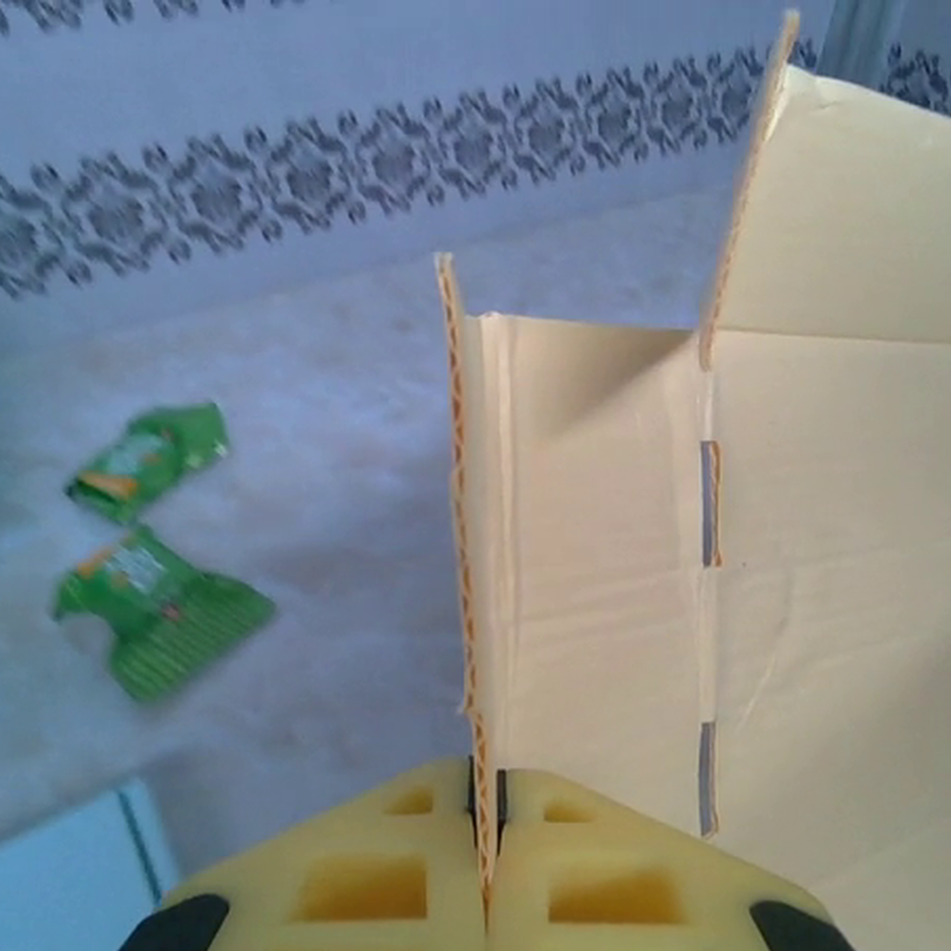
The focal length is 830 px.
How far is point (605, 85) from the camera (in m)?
0.587
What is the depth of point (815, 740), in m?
0.149
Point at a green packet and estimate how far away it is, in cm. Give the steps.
Position in the image: (173, 441)
Edge pixels: (86, 505), (217, 410)
Size in the image = √((217 − 86)² + (505 − 410)²) = 162 px
Physical size ≈ 7.9 cm
Depth = focal length × physical size ÷ size in the image = 830 × 7.9 ÷ 162 = 40.5 cm
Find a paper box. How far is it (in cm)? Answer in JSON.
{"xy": [817, 557], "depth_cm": 14.6}
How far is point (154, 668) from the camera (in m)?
0.322
